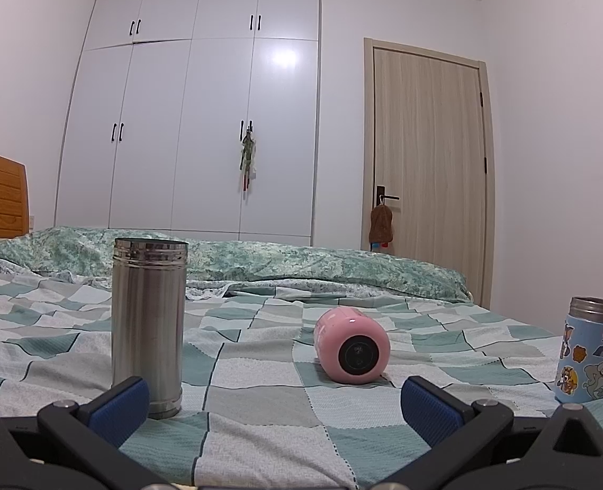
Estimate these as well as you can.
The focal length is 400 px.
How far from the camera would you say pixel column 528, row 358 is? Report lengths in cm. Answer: 49.4 centimetres
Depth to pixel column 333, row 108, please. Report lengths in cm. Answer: 245.9 centimetres
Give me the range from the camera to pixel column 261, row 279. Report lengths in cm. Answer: 115.8 centimetres
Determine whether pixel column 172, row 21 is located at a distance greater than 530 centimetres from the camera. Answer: Nope
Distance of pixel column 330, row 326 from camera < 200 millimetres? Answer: Nope
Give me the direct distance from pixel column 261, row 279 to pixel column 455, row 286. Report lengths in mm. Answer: 661 millimetres
